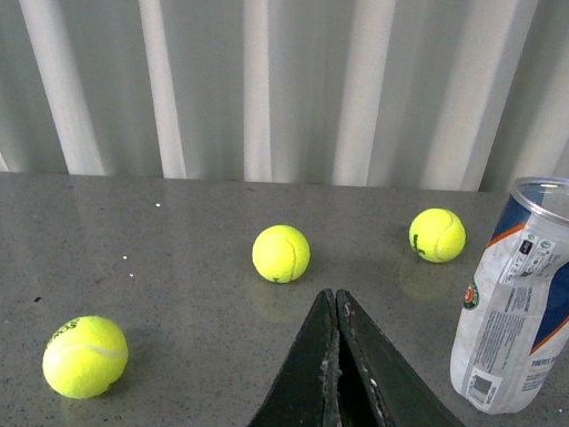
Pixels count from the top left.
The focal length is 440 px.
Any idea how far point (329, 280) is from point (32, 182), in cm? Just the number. 49.6
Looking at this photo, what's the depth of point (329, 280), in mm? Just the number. 533
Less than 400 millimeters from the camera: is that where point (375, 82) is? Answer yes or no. no
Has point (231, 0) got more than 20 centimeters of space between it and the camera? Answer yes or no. yes
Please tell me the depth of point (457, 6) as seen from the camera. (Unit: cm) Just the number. 59.7
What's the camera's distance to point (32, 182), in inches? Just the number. 27.3
